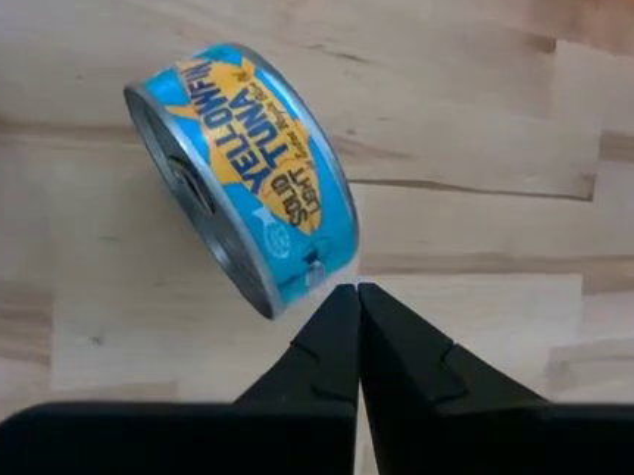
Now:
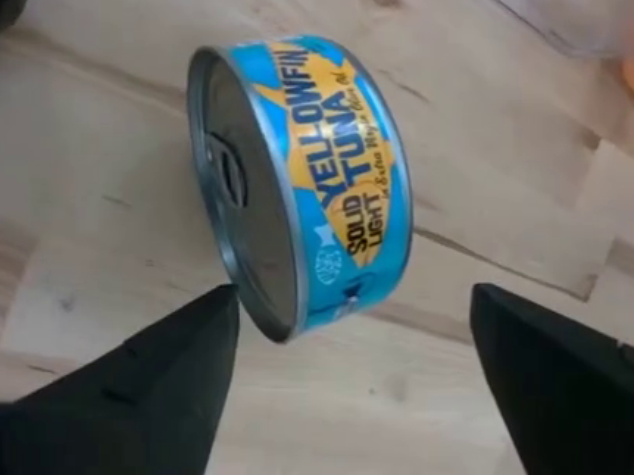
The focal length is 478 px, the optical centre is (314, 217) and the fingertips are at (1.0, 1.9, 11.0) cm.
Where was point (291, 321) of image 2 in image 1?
[269, 298]
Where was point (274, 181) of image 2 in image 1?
[205, 184]
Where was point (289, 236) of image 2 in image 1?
[233, 226]
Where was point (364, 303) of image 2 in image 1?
[331, 265]
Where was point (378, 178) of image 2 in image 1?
[298, 153]
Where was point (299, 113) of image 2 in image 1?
[211, 120]
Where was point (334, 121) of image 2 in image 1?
[243, 116]
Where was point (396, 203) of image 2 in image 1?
[322, 170]
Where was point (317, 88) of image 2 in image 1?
[221, 93]
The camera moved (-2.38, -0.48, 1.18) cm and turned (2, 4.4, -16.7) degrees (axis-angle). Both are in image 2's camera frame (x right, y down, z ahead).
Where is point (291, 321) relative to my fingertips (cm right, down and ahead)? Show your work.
Same point in image 1: (269, 298)
Lens distortion: small
Corrected for the turn = (269, 298) rotated by (-2, -4.4, 16.7) degrees = (207, 294)
Parallax in x = 207 - 291 = -84 px
Pixels from centre = 207 - 314 = -107 px
Depth = (focal length × move right - pixels from centre × move ahead) / parallax = (478 × (-2.38) - (-107) × 1.18) / (-84) = (-1137.64 - (-126.26)) / (-84) = -1011.38 / (-84) = 12.0 cm
Right of the camera = (x - centre x) × depth / focal length = (291 - 314) × 12.0 / 478 = -0.6 cm
Down from the camera = (y - centre y) × depth / focal length = (321 - 217) × 12.0 / 478 = 2.6 cm
From the fingertips = (right, down, depth) - fingertips = (-0.6, 2.6, 12.0) - (1.0, 1.9, 11.0) = (-1.6, 0.7, 1.0) cm
Between the fingers? maybe
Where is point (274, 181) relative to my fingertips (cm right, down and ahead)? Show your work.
Same point in image 1: (205, 184)
Lens distortion: small
Corrected for the turn = (205, 184) rotated by (-2, -4.4, 16.7) degrees = (179, 164)
Parallax in x = 179 - 274 = -95 px
Pixels from centre = 179 - 314 = -135 px
Depth = (focal length × move right - pixels from centre × move ahead) / parallax = (478 × (-2.38) - (-135) × 1.18) / (-95) = (-1137.64 - (-159.3)) / (-95) = -978.34 / (-95) = 10.3 cm
Right of the camera = (x - centre x) × depth / focal length = (274 - 314) × 10.3 / 478 = -0.9 cm
Down from the camera = (y - centre y) × depth / focal length = (181 - 217) × 10.3 / 478 = -0.8 cm
From the fingertips = (right, down, depth) - fingertips = (-0.9, -0.8, 10.3) - (1.0, 1.9, 11.0) = (-1.9, -2.7, -0.7) cm
Between the fingers? no
